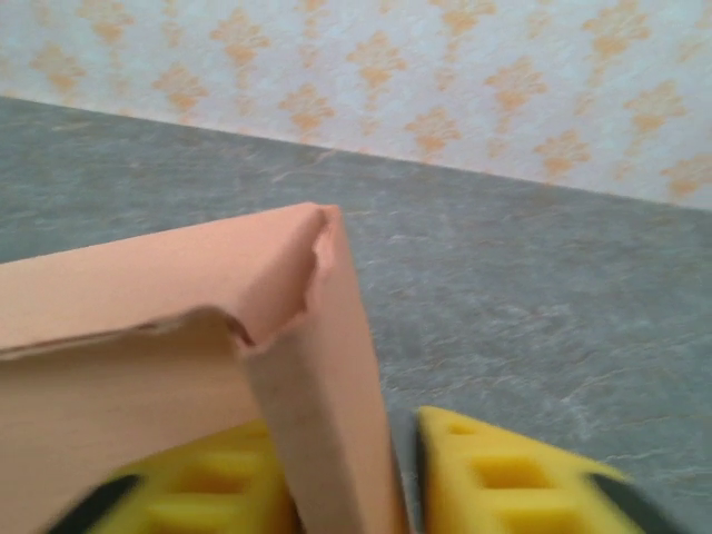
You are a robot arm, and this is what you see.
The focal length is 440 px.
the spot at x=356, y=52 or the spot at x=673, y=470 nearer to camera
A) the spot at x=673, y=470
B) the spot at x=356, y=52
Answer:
A
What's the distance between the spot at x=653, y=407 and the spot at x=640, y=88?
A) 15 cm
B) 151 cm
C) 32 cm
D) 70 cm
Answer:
C
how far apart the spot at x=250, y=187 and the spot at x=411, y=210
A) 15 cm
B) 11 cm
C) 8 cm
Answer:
A
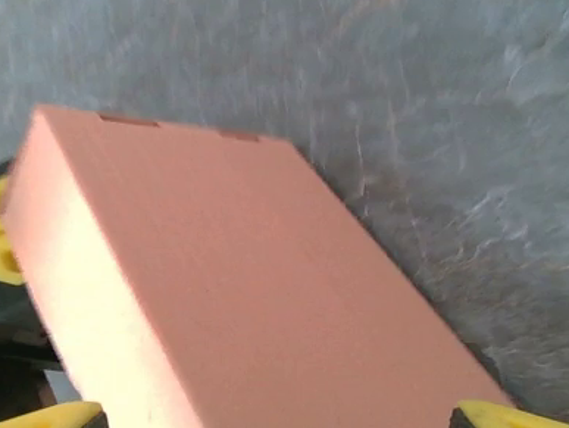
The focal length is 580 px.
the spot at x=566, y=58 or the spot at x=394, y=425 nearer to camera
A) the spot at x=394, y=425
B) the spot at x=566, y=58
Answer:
A
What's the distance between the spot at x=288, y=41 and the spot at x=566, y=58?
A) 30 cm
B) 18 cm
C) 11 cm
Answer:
C
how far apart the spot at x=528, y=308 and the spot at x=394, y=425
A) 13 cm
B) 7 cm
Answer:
B
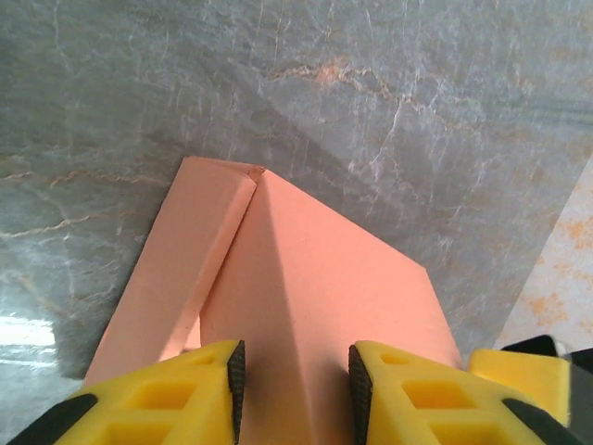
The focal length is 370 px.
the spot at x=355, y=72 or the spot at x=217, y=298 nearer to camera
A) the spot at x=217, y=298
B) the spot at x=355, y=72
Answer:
A
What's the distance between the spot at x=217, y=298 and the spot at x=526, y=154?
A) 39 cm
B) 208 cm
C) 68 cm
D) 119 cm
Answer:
A
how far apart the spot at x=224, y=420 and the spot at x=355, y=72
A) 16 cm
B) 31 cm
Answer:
A
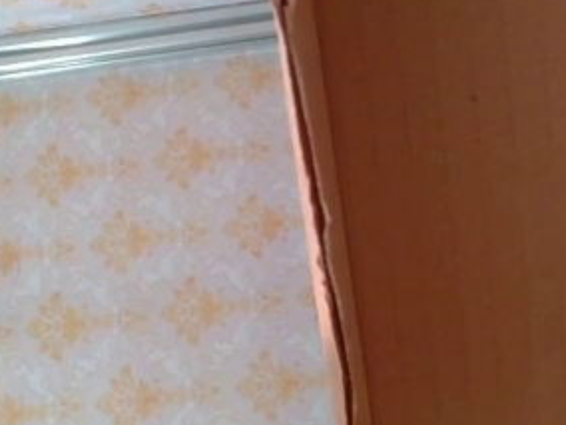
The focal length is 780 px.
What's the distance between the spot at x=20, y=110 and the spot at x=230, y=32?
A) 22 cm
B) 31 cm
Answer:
A
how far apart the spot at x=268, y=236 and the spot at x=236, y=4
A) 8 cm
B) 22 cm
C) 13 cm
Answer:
B
